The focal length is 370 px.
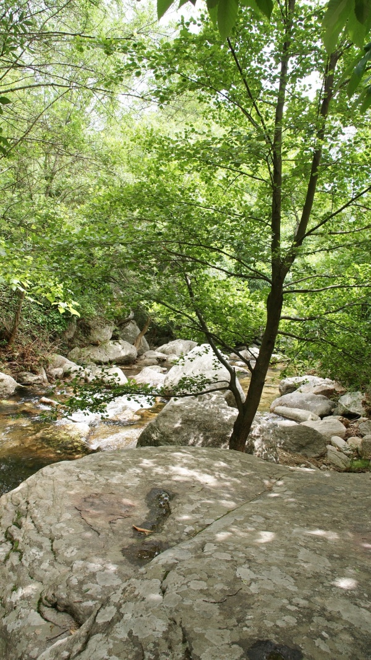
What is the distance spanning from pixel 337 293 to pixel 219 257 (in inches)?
82.4

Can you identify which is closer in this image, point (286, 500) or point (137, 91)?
point (286, 500)

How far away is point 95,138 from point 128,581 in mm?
11313

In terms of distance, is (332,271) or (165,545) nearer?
(165,545)

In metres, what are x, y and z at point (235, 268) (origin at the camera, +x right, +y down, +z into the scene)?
(0.61, -0.74, 4.43)

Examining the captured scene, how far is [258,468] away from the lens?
3.86 m

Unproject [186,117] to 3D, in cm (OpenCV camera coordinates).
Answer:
(2, -420, 728)

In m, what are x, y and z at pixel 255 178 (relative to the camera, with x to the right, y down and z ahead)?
(0.87, -1.87, 4.55)

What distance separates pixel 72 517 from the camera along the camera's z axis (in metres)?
2.57

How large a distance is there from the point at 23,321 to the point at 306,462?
974 centimetres

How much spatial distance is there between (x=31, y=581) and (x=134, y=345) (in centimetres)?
1640

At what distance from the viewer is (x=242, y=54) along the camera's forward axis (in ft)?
12.7

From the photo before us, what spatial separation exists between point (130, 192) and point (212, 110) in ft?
5.33

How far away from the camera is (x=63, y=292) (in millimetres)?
5414

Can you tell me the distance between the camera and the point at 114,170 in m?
10.3

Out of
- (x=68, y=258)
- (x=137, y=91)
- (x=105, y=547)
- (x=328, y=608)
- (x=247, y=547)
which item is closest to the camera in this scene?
(x=328, y=608)

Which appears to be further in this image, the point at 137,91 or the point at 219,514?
the point at 137,91

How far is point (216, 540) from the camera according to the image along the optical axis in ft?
6.69

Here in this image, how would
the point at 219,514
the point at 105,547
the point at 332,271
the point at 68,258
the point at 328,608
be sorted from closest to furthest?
the point at 328,608, the point at 105,547, the point at 219,514, the point at 68,258, the point at 332,271

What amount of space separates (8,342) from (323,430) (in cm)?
978

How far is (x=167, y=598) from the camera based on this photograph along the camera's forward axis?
4.93 feet

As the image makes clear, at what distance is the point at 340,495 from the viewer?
303 centimetres

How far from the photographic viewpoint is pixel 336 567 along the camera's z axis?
5.75 ft
